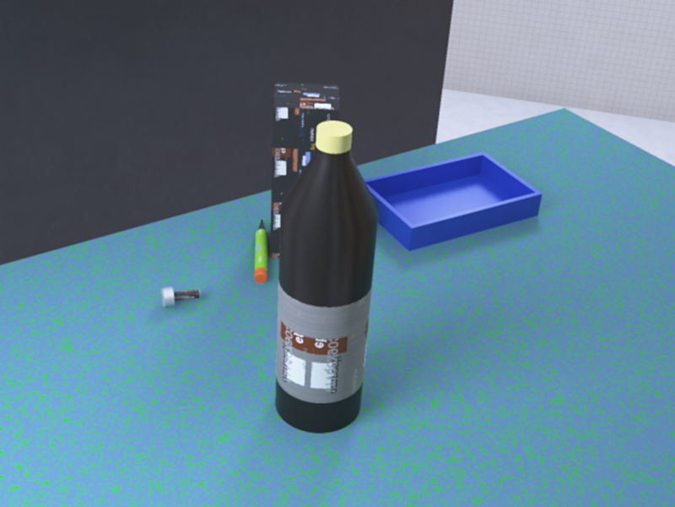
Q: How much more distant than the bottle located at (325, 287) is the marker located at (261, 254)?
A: about 32.8 centimeters
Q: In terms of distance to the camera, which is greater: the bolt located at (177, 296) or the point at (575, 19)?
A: the point at (575, 19)
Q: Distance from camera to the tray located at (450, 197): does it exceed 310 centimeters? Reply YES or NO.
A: NO
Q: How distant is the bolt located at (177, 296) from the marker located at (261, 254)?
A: about 12.8 centimeters
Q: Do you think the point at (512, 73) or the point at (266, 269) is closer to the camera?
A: the point at (266, 269)
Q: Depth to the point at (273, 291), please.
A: about 114.4 centimeters
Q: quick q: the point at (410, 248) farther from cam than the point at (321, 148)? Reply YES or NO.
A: YES
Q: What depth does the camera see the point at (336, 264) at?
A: about 84.0 centimeters
